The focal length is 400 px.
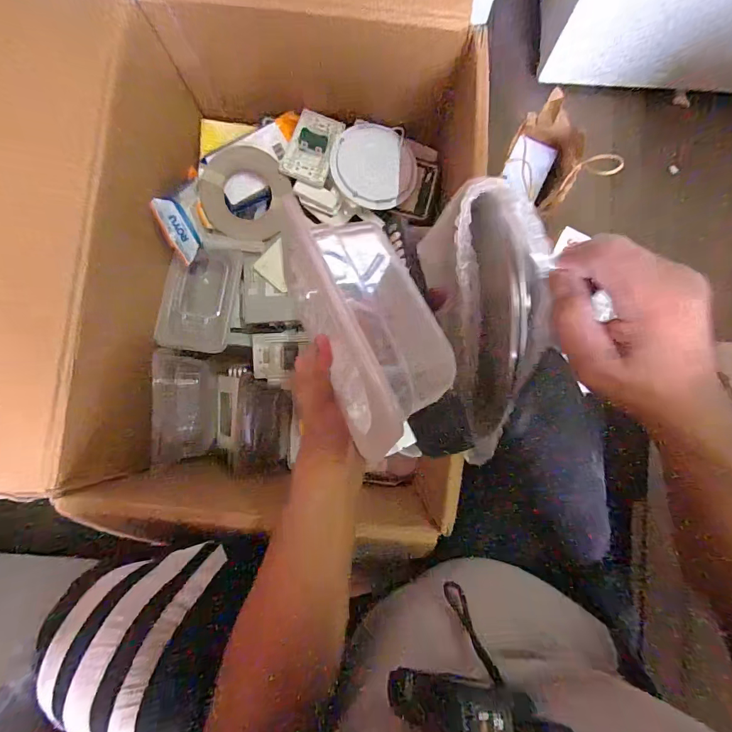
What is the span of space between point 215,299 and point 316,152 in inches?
10.74

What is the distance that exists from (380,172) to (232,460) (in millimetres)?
502

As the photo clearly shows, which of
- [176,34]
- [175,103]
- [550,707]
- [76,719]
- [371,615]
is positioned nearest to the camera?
[550,707]

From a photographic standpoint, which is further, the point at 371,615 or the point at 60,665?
the point at 371,615

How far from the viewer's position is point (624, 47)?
2.907 ft

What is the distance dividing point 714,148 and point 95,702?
1.261m

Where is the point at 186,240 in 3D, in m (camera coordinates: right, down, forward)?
(-0.257, -0.180, 0.571)

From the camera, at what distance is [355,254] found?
0.276m

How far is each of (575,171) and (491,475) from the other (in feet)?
1.531

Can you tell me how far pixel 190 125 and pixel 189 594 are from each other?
62.7 cm

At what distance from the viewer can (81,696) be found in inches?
11.18

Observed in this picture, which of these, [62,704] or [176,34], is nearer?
[62,704]

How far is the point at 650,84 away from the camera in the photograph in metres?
0.861

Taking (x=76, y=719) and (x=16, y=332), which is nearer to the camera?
(x=76, y=719)

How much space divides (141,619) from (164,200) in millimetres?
487

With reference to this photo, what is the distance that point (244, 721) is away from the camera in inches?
10.72

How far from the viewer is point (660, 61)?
833 mm

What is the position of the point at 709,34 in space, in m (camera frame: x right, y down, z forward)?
(0.667, -0.642, 0.762)

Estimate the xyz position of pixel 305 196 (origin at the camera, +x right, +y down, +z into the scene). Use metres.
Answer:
(-0.093, -0.261, 0.613)

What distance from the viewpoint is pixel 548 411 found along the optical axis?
0.374 meters

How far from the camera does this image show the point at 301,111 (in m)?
0.612

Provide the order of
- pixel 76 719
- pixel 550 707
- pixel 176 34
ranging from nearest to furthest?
pixel 550 707
pixel 76 719
pixel 176 34

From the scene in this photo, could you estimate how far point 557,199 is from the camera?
0.597m
